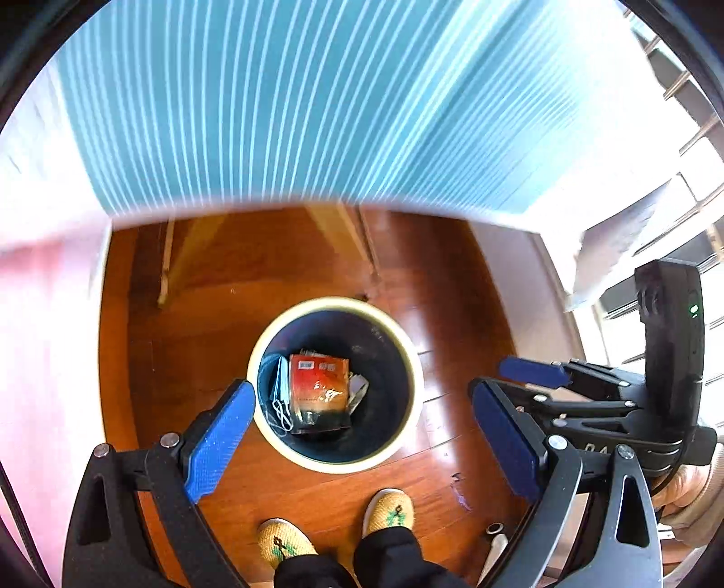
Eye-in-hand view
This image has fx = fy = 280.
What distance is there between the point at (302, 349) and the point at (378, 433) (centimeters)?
22.7
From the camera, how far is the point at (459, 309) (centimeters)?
75.8
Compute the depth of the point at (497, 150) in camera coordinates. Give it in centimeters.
10.9
